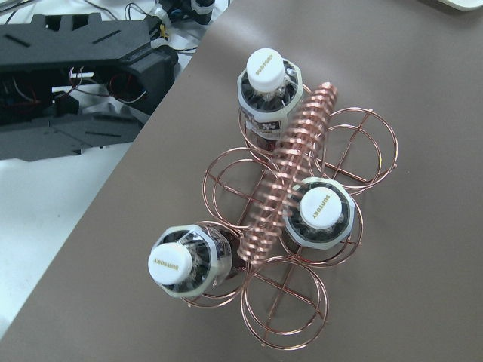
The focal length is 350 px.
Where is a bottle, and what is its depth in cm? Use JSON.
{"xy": [319, 224], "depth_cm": 25.9}
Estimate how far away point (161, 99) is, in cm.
55.1
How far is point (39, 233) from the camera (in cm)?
60.1
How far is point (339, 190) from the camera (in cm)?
29.3
